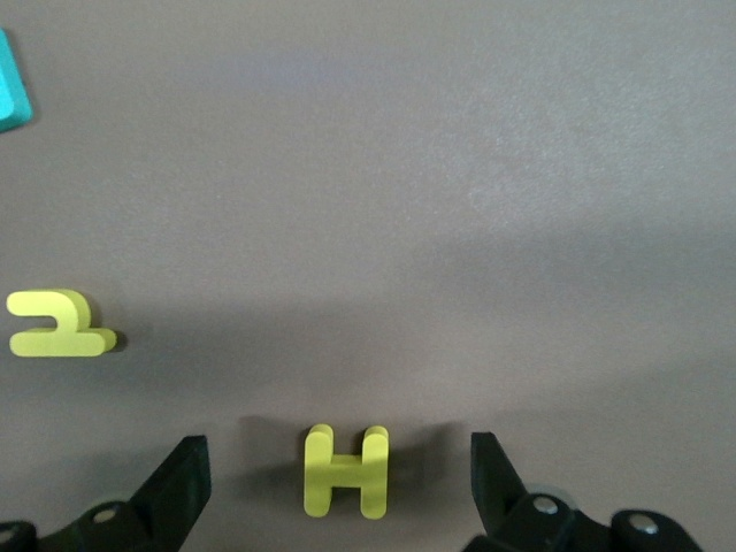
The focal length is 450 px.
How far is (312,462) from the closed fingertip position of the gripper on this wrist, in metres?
0.013

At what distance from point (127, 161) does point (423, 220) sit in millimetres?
109

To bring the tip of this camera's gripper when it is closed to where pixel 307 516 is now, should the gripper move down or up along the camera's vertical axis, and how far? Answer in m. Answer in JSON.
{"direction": "down", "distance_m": 0.031}

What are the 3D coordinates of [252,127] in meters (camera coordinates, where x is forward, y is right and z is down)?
(0.157, -0.042, -0.054)

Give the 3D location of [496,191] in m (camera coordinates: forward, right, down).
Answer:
(0.158, 0.045, -0.031)

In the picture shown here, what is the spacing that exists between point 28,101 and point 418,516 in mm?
207

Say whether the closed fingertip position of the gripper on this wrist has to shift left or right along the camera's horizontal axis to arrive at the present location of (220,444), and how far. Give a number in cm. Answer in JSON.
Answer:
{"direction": "left", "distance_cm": 4.5}

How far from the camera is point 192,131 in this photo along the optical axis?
0.158m

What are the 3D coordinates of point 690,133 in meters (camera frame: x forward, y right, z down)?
(0.155, 0.113, -0.051)

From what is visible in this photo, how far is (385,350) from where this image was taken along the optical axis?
162 millimetres

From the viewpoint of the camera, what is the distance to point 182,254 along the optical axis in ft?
0.528

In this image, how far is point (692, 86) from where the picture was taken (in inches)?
6.06

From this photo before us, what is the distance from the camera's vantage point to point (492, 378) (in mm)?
163

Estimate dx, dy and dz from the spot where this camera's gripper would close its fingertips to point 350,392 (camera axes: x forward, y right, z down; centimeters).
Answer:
(0.0, 0.3, -1.7)

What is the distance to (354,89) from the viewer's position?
0.156 m

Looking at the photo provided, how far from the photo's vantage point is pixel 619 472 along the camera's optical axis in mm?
164

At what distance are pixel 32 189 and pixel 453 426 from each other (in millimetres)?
176

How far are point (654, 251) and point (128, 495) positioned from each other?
21.5cm

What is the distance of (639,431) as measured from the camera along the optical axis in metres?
0.163

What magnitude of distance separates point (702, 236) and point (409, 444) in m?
0.129

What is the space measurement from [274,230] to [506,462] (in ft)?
0.350

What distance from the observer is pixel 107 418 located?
166mm
